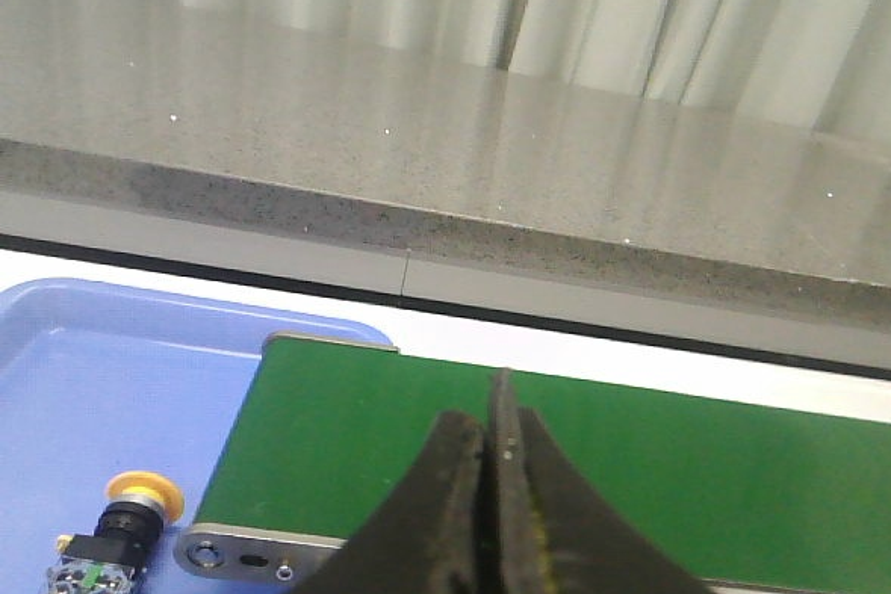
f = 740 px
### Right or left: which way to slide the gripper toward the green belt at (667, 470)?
right

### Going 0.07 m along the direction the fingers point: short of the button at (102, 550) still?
yep

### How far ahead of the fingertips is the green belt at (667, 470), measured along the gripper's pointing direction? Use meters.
~0.242 m

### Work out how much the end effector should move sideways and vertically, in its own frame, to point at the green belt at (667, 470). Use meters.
right 0.101 m and down 0.158 m

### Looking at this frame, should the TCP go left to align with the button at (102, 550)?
yep

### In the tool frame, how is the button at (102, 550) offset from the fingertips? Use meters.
left 0.167 m, down 0.154 m and forward 0.178 m

